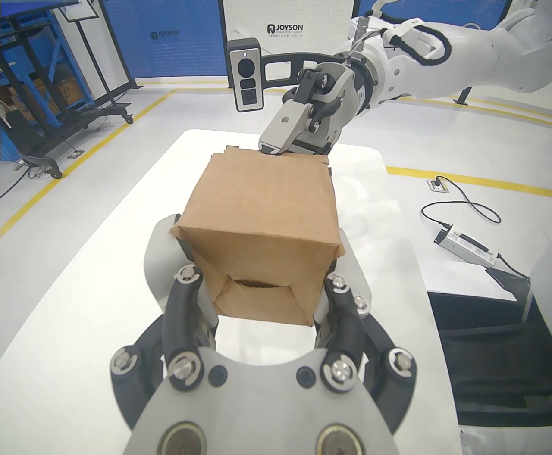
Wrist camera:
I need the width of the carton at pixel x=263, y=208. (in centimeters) 8.0 cm
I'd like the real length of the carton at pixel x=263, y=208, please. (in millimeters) 114 mm
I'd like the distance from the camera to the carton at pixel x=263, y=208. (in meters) 0.106 m
